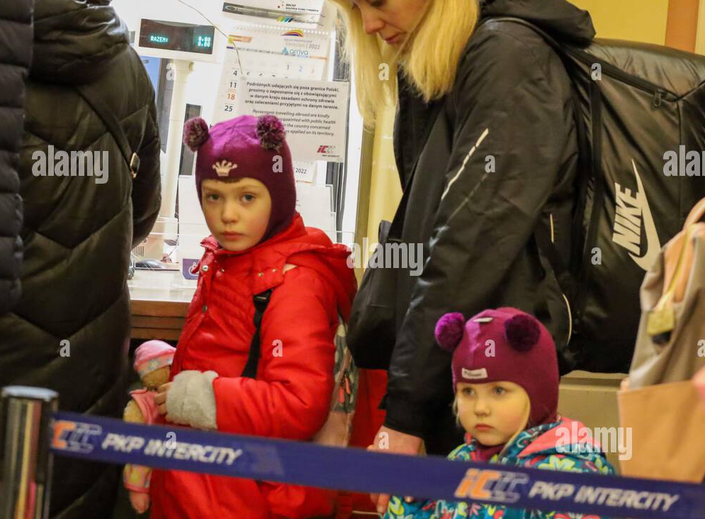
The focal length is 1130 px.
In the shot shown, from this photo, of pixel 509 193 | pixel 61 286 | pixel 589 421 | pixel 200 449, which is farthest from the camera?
pixel 589 421

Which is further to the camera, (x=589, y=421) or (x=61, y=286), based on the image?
(x=589, y=421)

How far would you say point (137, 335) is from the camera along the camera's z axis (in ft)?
11.9

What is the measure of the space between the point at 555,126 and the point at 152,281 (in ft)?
6.03

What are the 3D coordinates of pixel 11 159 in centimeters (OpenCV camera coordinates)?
(-76, -22, 257)

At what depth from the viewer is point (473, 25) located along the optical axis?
274 centimetres

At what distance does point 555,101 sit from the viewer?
8.63 feet

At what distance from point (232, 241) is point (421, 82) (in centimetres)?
78

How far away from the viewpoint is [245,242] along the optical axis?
10.4 feet

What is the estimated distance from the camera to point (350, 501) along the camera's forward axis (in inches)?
129

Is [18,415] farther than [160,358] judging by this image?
No

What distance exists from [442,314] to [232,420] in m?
0.74

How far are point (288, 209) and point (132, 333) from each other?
2.37 feet

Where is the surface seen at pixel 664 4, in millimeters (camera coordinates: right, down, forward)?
(1154, -943, 4191)

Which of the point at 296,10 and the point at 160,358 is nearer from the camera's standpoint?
the point at 160,358

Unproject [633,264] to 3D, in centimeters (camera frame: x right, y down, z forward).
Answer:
(68, 1, 272)

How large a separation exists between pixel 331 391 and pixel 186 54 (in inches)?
65.3

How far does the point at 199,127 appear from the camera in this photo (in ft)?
10.5

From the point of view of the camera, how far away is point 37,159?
2.97 metres

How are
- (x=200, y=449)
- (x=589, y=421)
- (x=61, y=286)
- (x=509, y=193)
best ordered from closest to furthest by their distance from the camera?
1. (x=200, y=449)
2. (x=509, y=193)
3. (x=61, y=286)
4. (x=589, y=421)

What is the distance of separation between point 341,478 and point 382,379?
1570 mm

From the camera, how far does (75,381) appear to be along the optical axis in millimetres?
3060

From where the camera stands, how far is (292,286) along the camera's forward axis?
315 cm
